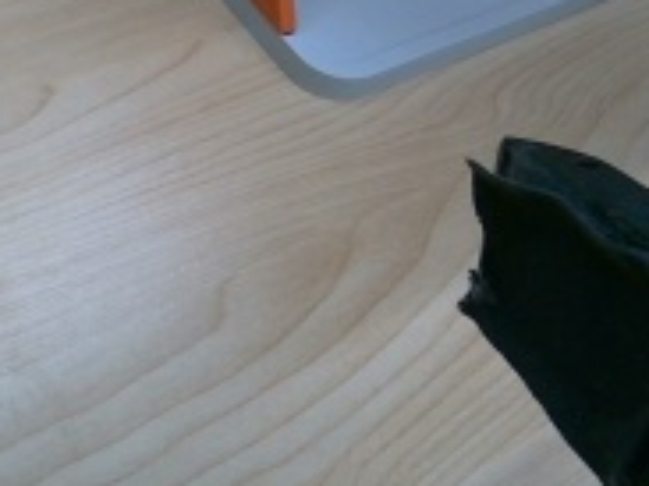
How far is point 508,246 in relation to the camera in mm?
105

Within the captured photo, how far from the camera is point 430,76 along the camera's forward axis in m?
0.33

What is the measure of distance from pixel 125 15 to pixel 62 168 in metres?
0.08

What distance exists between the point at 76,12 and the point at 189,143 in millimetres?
76

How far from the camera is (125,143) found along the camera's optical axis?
0.26m

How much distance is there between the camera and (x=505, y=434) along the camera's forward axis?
24.8 cm

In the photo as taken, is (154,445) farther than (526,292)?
Yes

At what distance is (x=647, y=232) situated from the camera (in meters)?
0.09

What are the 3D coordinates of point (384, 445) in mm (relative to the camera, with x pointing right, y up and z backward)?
(16, -58, -233)

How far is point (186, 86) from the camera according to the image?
28.3 cm

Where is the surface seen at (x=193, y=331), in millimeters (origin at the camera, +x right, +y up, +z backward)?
(-40, -27, -232)

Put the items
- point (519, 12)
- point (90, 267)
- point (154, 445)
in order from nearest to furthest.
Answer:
point (154, 445) → point (90, 267) → point (519, 12)

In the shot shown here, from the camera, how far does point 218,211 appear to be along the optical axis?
258mm

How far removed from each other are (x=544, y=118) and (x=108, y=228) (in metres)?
0.19

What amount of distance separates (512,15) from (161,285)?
207mm

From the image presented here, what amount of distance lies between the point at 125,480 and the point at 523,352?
0.440ft

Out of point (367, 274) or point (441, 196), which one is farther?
point (441, 196)

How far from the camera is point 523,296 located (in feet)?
0.34

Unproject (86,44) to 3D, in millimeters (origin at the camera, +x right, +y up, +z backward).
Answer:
(-90, 76, -280)

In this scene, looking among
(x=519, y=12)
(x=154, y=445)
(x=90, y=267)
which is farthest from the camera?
(x=519, y=12)

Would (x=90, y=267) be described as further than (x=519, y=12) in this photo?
No

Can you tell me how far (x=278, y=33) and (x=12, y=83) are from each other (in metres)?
0.10

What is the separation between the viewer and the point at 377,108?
308 mm
